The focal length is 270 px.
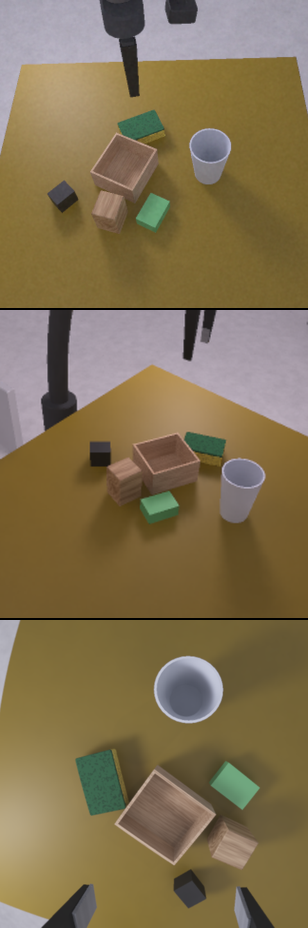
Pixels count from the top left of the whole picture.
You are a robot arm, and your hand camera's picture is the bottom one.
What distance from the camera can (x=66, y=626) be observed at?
0.42 m

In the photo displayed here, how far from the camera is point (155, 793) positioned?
1.477 feet

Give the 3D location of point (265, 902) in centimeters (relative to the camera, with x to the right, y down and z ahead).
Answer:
(21.5, 25.5, 46.7)

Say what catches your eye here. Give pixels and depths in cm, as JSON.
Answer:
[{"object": "bin", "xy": [166, 815], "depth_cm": 45.4}, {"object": "sponge", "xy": [102, 782], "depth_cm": 42.4}, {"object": "block", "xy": [231, 842], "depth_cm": 37.6}, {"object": "cup", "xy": [188, 689], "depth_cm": 42.1}]

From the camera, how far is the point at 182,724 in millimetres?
433

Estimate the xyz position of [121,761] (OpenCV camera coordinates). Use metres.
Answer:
(-0.054, -0.020, 0.451)

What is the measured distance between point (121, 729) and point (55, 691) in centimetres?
13.8

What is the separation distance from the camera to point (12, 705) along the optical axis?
1.490 ft

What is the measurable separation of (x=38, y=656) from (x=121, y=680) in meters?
0.17

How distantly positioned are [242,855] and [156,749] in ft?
0.71

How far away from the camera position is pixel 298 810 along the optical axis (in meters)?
0.44

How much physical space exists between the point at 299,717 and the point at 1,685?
4.525 ft

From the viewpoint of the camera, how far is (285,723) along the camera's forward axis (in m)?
0.42

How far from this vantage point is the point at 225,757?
1.427 ft

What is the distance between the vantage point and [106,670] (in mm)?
432
